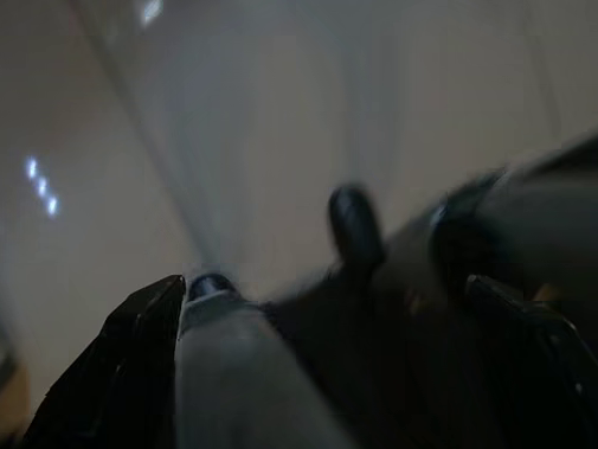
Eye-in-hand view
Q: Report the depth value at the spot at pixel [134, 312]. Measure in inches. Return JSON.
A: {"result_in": 3.5}
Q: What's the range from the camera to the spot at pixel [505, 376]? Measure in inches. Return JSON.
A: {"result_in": 3.6}
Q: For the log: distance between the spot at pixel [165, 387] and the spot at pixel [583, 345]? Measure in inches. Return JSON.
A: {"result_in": 3.3}
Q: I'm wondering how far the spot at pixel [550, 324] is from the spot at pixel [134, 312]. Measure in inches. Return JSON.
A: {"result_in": 3.0}
